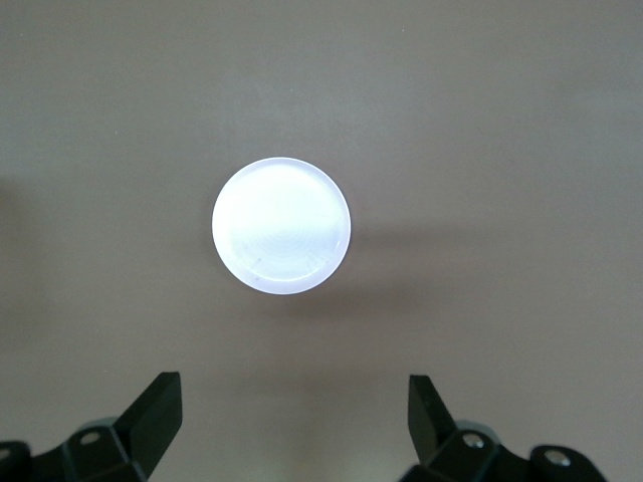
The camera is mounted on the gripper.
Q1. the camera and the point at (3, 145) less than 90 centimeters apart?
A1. yes

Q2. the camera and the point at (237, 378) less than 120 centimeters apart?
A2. yes

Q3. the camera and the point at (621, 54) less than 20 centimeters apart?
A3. no

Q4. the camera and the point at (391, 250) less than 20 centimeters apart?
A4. no

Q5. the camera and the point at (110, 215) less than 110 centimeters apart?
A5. yes

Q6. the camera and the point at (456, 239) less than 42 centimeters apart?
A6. no

